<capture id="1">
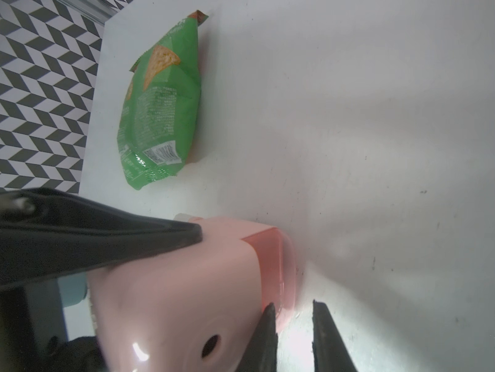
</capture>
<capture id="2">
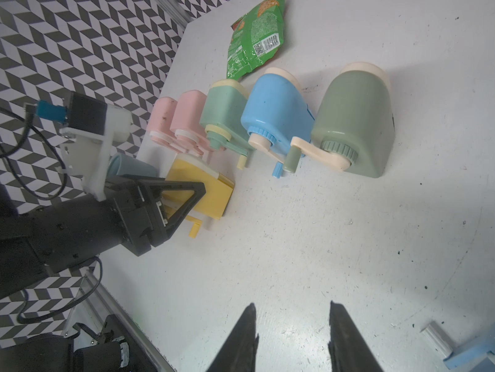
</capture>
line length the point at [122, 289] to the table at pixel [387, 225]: 485 millimetres.
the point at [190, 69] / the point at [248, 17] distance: 224 millimetres.
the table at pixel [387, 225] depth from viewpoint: 180 millimetres.
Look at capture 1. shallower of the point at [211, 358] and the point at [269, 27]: The point at [211, 358].
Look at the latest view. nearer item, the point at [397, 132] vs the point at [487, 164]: The point at [487, 164].
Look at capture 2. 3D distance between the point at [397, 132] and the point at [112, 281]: 565 millimetres.
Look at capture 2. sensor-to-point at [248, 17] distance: 378 millimetres.
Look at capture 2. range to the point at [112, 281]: 472 millimetres.
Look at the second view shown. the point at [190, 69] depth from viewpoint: 550 millimetres.
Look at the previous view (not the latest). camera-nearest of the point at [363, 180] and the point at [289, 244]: The point at [363, 180].
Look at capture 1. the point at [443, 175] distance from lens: 81 millimetres.
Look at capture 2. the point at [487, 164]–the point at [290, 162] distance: 162 millimetres.
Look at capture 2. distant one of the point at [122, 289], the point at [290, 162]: The point at [122, 289].
